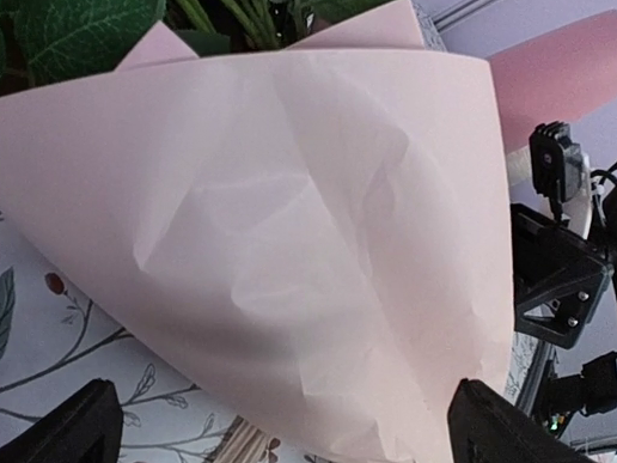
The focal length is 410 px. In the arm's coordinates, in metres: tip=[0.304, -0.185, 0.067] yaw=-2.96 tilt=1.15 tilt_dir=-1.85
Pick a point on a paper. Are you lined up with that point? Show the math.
Paper: at (286, 218)
Where the gripper would land, going straight down: (162, 402)
Error right in the image ≈ -0.015 m (as if seen from straight overhead; perspective puts the point's pixel right of the landing spot)
Error up in the image ≈ 0.042 m
Image right, in the arm's axes = (cos(yaw), sin(yaw)) = (cos(-2.96), sin(-2.96)) = (-0.984, -0.181)
Image up, in the arm's axes = (-sin(yaw), cos(yaw)) = (0.181, -0.984)
Move = error right * image right + error up * image up = -0.015 * (-0.984, -0.181) + 0.042 * (0.181, -0.984) = (0.022, -0.039) m
New position = tip + move = (0.304, -0.185) + (0.022, -0.039) = (0.326, -0.224) m
Length of the move = sqrt(0.022^2 + (-0.039)^2) = 0.045 m
Lined up (within 0.02 m)? 0.045 >= 0.02, so no
